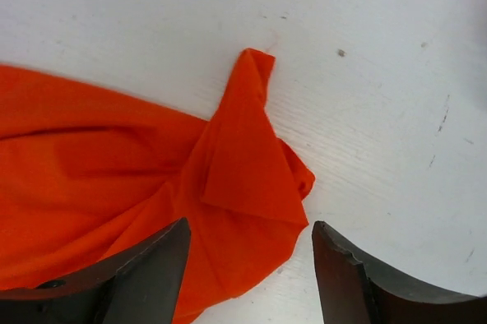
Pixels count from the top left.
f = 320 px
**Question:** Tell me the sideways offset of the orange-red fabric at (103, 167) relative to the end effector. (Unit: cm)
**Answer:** Left 11.8 centimeters.

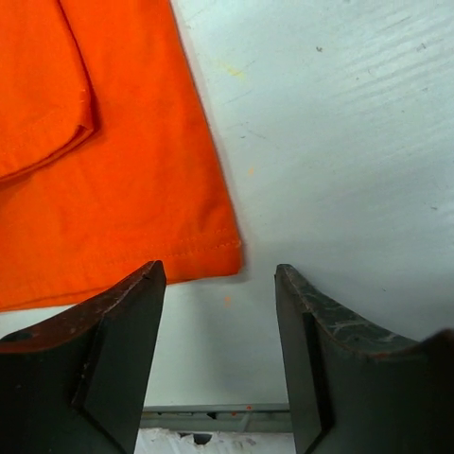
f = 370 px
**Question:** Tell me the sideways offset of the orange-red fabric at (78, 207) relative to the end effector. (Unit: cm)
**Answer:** Left 7.5 centimeters.

